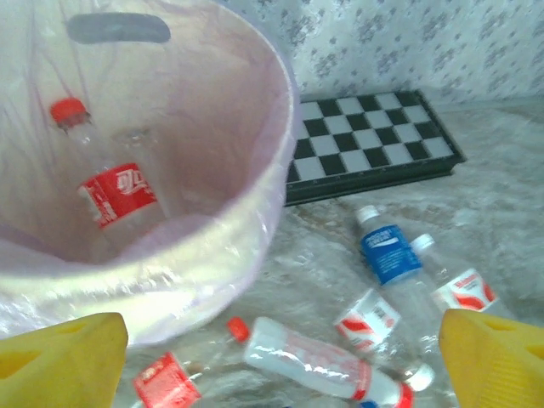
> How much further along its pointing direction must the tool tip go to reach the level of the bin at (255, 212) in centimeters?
9.9
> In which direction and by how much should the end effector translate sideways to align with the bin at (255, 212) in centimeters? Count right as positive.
-1.4
